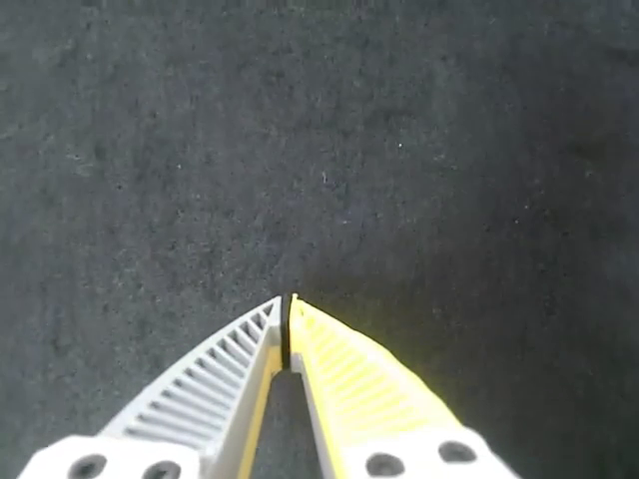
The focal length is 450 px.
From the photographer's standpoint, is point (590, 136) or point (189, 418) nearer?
point (189, 418)

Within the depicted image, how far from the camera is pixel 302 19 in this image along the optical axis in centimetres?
14.9

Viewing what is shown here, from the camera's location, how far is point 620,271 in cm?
13.5

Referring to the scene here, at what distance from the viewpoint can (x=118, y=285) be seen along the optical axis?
142 mm

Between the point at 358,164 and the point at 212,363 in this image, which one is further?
the point at 358,164

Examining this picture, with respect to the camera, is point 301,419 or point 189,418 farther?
point 301,419

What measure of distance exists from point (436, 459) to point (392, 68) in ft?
0.379

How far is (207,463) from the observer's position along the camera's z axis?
0.239ft

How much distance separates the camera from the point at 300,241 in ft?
0.461

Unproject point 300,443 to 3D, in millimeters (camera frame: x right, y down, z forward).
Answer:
(-3, 61, 134)

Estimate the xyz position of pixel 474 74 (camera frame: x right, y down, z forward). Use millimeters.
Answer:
(52, -50, 144)

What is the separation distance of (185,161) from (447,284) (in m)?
0.090

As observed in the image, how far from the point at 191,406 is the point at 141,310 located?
0.063 metres

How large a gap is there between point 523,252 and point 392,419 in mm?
79

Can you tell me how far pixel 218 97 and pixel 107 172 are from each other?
43 mm

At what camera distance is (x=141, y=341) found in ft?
0.457

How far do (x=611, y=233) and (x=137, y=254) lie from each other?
0.144m

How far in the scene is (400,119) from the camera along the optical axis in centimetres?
14.3

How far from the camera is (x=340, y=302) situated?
0.138m

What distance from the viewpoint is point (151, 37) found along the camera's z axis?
15.0 cm

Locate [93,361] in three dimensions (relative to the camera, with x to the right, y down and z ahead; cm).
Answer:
(-6.6, 3.9, 13.9)
